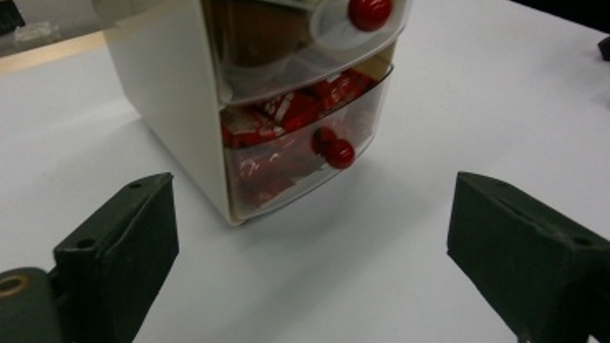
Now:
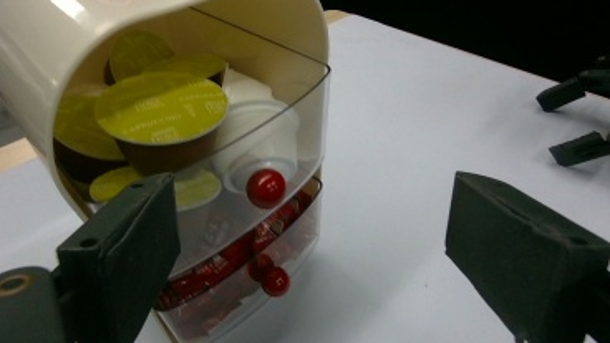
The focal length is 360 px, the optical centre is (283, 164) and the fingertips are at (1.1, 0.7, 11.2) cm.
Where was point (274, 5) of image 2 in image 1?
out of view
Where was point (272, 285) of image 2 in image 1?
[336, 157]
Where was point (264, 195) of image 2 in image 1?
[366, 13]
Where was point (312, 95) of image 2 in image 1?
out of view
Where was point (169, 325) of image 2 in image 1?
[231, 176]
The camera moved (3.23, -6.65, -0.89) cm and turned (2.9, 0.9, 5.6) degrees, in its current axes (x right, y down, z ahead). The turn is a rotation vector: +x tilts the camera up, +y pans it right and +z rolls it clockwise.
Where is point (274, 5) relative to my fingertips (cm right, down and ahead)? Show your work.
Same point in image 1: out of view, so can't triangulate
Depth ≈ 16.7 cm
Right of the camera = (x − centre x) × depth ÷ focal length = (274 − 283) × 16.7 ÷ 360 = -0.4 cm
Down from the camera = (y − centre y) × depth ÷ focal length = (5 − 164) × 16.7 ÷ 360 = -7.4 cm
Offset = (right, down, depth) − fingertips = (-0.4, -7.4, 16.7) − (1.1, 0.7, 11.2) = (-1.5, -8.1, 5.5) cm
Is that point where the fingertips would close? no
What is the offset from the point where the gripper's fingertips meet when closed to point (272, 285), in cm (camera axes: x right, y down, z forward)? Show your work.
Same point in image 1: (336, 157)
Lens distortion: small
With the camera's turn undone = (336, 157) rotated by (-2.9, -0.9, -5.6) degrees = (330, 170)
Shift in y = 170 − 285 = -115 px
Pixels from centre = 170 − 164 = 6 px
Depth = (focal length × move down − pixels from centre × move ahead) ÷ shift = (360 × (-6.65) − 6 × (-0.89)) ÷ (-115) = (-2394 − (-5.34)) ÷ (-115) = -2388.66 ÷ (-115) = 20.8 cm
Right of the camera = (x − centre x) × depth ÷ focal length = (272 − 283) × 20.8 ÷ 360 = -0.6 cm
Down from the camera = (y − centre y) × depth ÷ focal length = (285 − 164) × 20.8 ÷ 360 = 7.0 cm
Offset = (right, down, depth) − fingertips = (-0.6, 7.0, 20.8) − (1.1, 0.7, 11.2) = (-1.7, 6.3, 9.6) cm
Is that point where the fingertips would close? no
